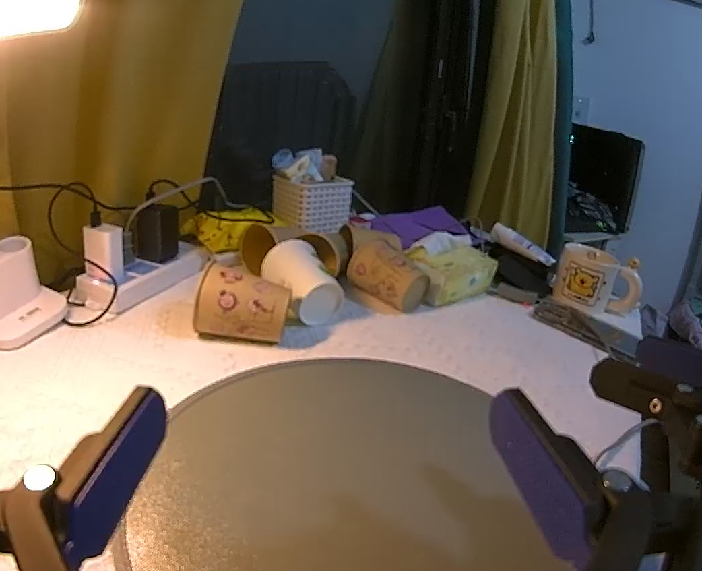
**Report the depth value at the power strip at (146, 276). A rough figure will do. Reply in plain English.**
The distance from the camera to the power strip at (146, 276) is 430 millimeters.

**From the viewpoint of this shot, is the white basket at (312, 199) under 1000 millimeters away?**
yes

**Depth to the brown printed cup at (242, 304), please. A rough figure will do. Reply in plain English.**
From where the picture was taken, the brown printed cup at (242, 304) is about 361 millimeters away.

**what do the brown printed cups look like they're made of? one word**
Paper

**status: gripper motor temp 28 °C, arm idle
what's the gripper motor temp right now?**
The gripper motor is at 28 °C.

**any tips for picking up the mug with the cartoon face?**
Grip it firmly by the handle or body and keep it upright, since it could break if dropped.

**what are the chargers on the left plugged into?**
They're plugged into a white power strip on the table.

